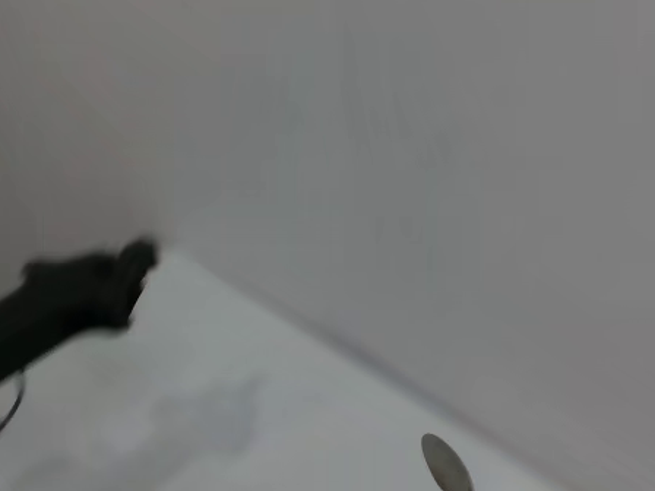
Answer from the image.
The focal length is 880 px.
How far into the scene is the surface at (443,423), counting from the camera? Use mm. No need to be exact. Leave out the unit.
646
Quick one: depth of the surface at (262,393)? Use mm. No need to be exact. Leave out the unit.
685
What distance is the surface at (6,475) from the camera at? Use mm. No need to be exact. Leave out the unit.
627
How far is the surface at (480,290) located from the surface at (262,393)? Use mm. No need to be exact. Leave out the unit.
219
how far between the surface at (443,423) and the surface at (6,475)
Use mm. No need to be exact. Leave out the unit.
312
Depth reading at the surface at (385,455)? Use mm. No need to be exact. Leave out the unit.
623
